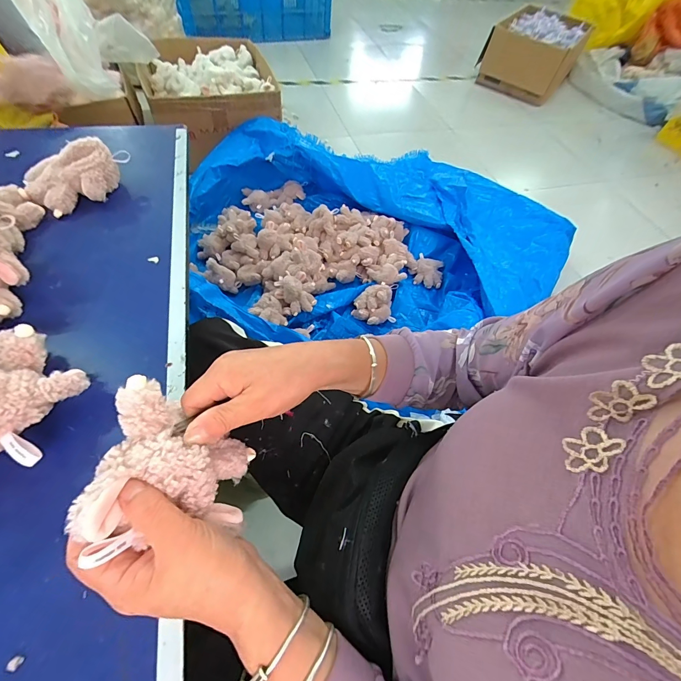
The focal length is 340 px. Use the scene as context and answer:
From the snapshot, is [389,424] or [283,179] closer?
[389,424]

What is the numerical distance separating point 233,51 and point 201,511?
1.85 meters

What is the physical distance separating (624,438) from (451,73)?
276.9 centimetres

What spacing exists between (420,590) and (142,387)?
260mm

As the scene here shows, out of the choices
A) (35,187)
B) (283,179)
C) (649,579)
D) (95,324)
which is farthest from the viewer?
(283,179)

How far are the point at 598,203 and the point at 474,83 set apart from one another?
1.04 metres

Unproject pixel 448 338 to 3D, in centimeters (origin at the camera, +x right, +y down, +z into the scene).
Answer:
(12.8, -0.2, 39.8)

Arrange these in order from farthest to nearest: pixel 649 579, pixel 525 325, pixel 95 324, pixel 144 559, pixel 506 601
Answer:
pixel 95 324, pixel 525 325, pixel 144 559, pixel 506 601, pixel 649 579

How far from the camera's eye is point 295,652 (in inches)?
9.39

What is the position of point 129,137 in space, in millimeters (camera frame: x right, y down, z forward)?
(-399, -385, 636)

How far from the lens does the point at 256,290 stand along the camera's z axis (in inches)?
43.92

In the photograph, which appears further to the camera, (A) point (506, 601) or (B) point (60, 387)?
(B) point (60, 387)

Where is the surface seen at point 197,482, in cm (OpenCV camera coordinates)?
(-10.7, 10.6, 25.1)

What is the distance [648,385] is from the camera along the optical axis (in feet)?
0.60

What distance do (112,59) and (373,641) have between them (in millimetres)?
1864

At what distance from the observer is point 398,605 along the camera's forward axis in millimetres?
285

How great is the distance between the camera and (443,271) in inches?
46.97

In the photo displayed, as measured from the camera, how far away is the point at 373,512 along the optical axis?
0.33m

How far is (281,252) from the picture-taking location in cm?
113.9

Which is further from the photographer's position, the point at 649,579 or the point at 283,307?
the point at 283,307

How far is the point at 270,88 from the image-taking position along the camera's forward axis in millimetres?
1281

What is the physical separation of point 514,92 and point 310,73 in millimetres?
1210

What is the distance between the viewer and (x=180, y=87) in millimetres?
1361
